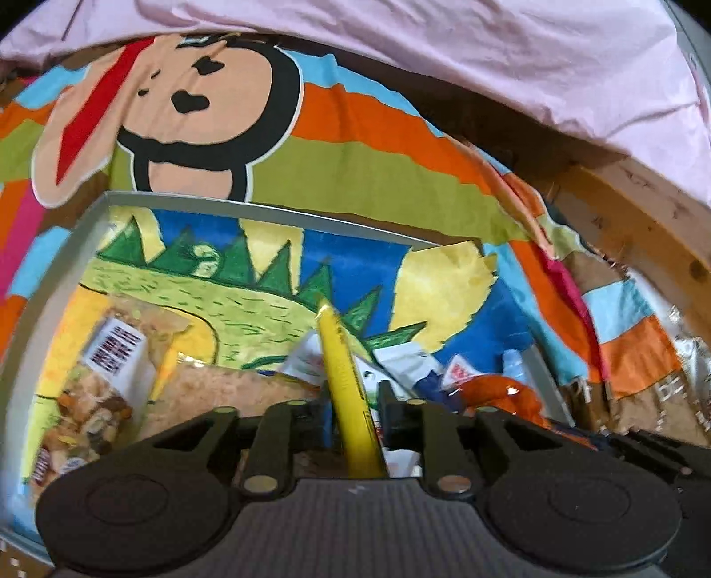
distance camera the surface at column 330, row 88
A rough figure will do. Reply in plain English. The depth is 32 cm.
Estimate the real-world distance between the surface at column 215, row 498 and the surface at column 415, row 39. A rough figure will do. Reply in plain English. Around 50 cm, point to point.
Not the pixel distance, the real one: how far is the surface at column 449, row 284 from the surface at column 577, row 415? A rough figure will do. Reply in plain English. Best guess: 17 cm.
